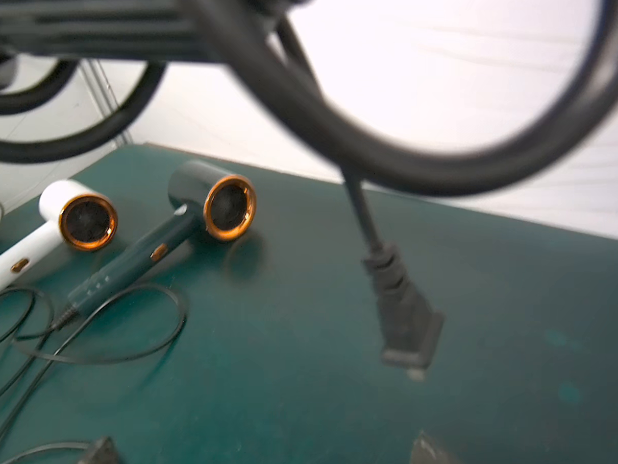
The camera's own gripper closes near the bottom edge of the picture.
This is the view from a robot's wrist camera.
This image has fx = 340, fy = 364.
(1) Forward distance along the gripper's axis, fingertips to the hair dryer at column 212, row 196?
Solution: approximately 33.9cm
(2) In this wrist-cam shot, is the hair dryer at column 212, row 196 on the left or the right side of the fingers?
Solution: left
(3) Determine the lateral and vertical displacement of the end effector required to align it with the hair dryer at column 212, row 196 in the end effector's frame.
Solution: 5.9cm left and 3.3cm down
